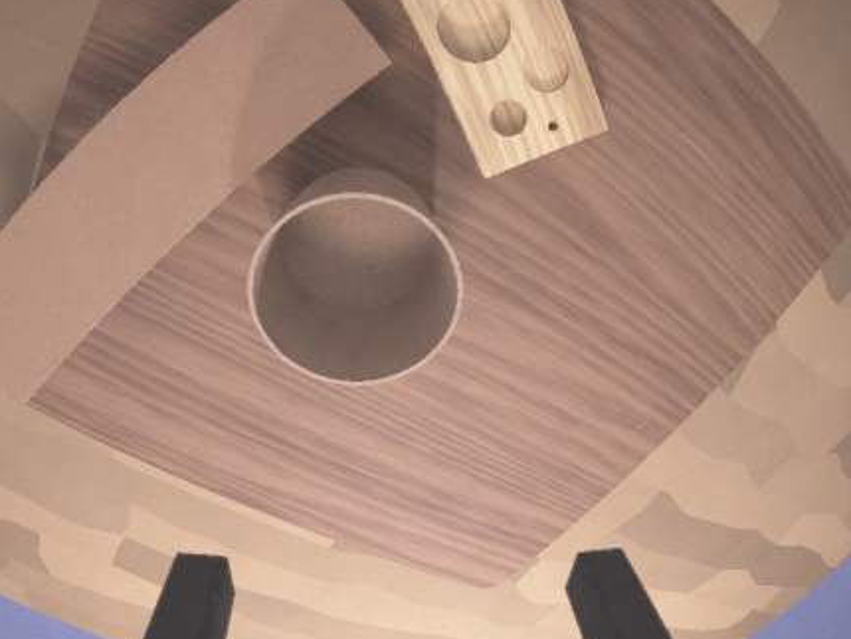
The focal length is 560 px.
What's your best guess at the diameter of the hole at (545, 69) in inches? 1 inch
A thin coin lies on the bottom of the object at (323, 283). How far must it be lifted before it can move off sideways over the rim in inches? 2 inches
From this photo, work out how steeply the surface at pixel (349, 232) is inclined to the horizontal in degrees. 0 degrees
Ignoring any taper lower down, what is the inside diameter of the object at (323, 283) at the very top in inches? 3 inches
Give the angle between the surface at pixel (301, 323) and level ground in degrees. 85 degrees
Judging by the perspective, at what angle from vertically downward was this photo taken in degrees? 30 degrees
